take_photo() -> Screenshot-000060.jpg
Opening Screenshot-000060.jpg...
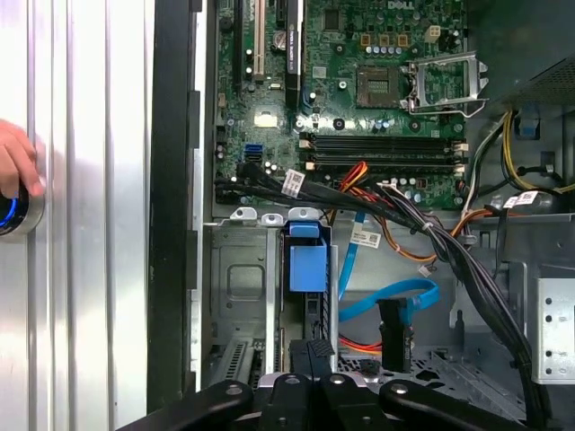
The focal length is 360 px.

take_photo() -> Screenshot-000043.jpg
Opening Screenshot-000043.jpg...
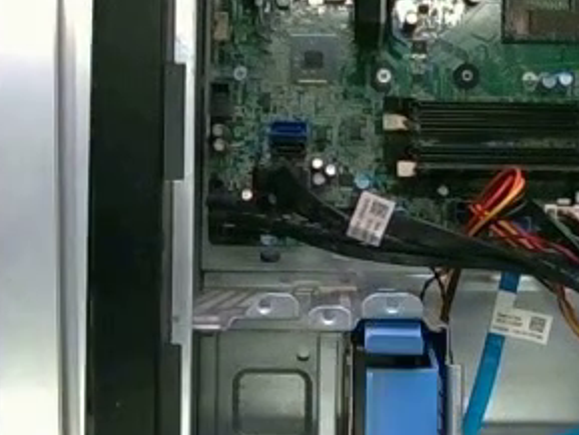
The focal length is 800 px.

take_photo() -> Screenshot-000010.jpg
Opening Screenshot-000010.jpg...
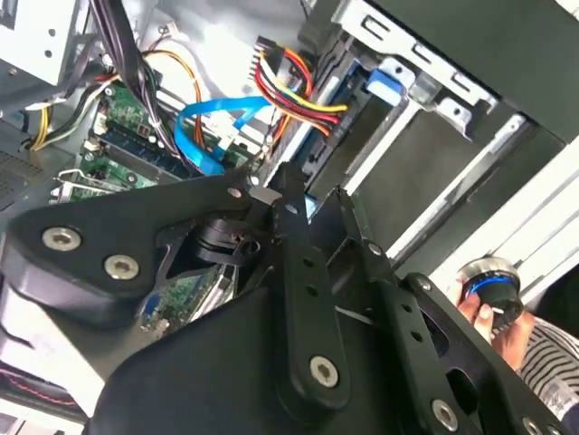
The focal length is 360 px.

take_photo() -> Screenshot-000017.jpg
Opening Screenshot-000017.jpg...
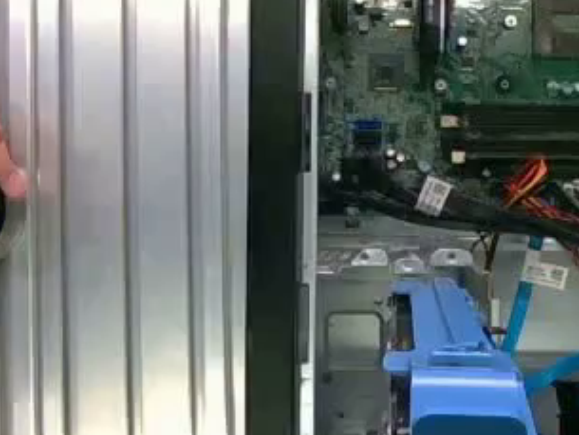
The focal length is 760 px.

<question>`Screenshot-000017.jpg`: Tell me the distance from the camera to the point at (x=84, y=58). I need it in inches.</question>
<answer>About 19.2 inches.</answer>
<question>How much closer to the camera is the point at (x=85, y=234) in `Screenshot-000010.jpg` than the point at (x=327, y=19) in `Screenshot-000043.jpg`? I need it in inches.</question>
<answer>11.7 inches.</answer>
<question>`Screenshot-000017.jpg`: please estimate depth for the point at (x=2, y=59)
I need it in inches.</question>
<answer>About 19.4 inches.</answer>
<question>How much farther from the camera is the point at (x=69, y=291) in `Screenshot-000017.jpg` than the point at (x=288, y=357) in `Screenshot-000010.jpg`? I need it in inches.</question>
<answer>17.1 inches.</answer>
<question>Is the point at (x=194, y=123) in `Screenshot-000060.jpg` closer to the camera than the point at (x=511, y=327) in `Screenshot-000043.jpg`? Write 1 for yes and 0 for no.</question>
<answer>1</answer>
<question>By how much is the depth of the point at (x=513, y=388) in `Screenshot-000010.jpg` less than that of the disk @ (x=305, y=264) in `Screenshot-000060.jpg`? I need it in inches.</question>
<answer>4.7 inches.</answer>
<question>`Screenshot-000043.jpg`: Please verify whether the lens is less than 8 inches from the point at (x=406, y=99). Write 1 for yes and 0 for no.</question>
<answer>0</answer>
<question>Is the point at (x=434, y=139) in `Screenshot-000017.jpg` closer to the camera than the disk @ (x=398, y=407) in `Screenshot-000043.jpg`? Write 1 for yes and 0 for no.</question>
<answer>0</answer>
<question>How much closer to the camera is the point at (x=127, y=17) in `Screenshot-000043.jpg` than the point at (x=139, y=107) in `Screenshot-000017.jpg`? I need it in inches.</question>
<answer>10.7 inches.</answer>
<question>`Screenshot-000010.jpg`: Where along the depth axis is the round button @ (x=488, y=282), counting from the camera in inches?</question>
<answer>About 15.6 inches.</answer>
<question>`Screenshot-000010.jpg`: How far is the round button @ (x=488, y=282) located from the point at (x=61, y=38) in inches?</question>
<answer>About 16.9 inches.</answer>
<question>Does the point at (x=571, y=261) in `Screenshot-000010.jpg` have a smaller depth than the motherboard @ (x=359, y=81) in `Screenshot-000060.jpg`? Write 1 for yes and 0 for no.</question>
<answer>0</answer>
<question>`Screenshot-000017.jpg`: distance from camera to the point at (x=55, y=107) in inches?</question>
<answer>About 19.4 inches.</answer>
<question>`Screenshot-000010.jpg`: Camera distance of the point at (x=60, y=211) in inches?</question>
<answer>About 2.8 inches.</answer>
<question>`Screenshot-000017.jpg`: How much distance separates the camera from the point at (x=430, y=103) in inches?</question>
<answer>About 17.5 inches.</answer>
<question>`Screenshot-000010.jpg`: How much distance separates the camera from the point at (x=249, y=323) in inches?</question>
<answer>About 2.9 inches.</answer>
